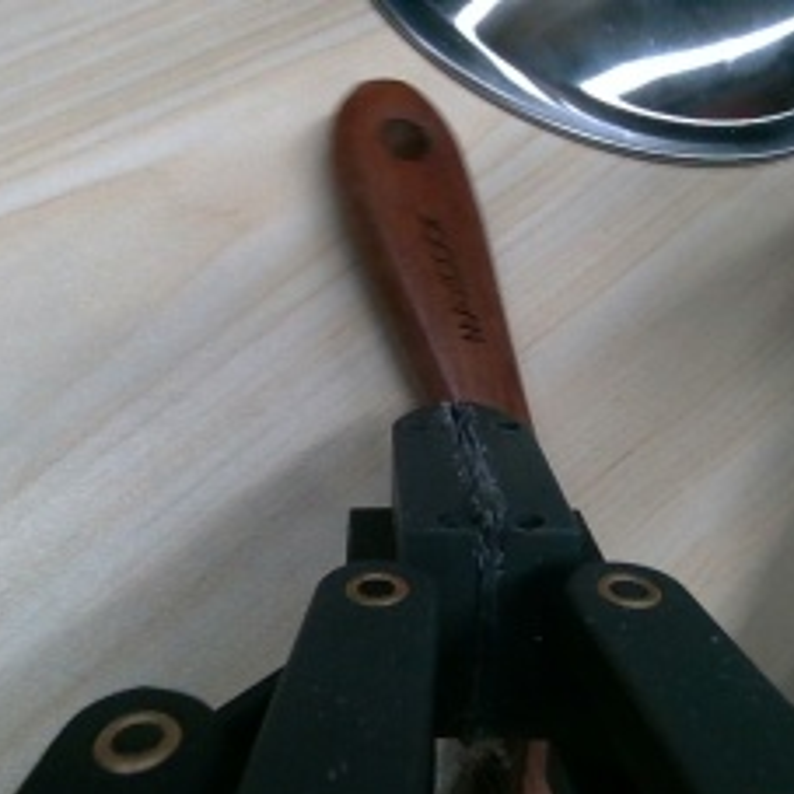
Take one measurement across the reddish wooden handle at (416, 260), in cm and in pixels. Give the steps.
Real span ≈ 1.9 cm
Endpoints: (374, 273), (485, 241)
Apparent span = √((485 - 374)² + (273 - 241)²) = 116 px
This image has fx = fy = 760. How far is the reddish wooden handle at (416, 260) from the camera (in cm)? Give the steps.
Depth = focal length · real span / apparent span = 760 · 1.9 / 116 = 12.4 cm
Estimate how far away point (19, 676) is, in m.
0.103
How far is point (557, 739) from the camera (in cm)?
7.6
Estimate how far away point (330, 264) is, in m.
0.137
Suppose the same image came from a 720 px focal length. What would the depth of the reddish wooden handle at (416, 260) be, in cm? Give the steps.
Depth = focal length · real span / apparent span = 720 · 1.9 / 116 = 11.8 cm
